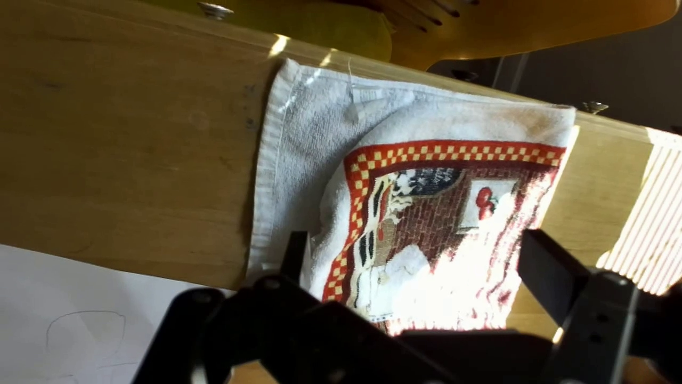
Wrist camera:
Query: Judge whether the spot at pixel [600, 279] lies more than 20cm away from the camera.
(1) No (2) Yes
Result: 1
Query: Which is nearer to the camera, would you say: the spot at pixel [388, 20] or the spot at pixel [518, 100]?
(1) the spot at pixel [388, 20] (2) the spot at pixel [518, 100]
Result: 2
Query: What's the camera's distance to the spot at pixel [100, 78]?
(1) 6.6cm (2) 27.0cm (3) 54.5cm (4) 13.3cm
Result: 2
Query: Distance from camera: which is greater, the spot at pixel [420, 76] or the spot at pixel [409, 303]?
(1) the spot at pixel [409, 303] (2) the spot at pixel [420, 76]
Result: 1
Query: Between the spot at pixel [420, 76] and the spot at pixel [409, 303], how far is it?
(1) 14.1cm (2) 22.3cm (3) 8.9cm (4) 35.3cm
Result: 2
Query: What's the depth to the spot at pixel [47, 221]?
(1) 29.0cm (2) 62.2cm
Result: 1
